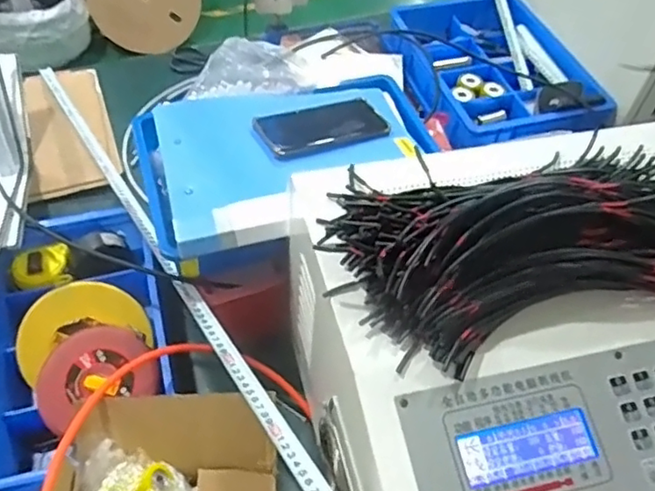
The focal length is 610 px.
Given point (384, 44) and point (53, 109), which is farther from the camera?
point (384, 44)

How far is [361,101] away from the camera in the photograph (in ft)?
2.642

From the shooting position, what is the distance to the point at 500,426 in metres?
0.446

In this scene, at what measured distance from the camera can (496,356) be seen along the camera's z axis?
0.467 metres

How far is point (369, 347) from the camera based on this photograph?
0.458m

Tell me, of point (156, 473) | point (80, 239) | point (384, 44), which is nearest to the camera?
point (156, 473)

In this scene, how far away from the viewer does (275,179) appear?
698mm

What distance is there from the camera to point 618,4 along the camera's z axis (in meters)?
1.219

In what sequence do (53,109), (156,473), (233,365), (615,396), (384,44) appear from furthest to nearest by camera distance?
(384,44) → (53,109) → (233,365) → (156,473) → (615,396)

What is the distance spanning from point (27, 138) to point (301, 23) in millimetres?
584

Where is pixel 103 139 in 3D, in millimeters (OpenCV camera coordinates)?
(-389, -183, 1041)

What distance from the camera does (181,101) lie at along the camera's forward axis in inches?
30.94

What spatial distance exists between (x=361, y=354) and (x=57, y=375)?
0.385 m

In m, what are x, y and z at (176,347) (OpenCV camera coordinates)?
(-0.169, 0.114, 0.673)

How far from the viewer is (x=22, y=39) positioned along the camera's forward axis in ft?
7.372

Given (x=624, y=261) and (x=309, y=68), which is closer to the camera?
(x=624, y=261)

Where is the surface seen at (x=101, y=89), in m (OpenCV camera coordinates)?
(-0.418, -0.287, 1.110)

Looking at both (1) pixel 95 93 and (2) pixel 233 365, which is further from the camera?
(1) pixel 95 93

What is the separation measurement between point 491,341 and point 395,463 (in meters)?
0.121

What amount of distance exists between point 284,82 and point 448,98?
1.114ft

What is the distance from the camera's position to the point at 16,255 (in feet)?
2.562

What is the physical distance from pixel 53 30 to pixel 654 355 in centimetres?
247.8

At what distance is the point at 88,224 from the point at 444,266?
552mm
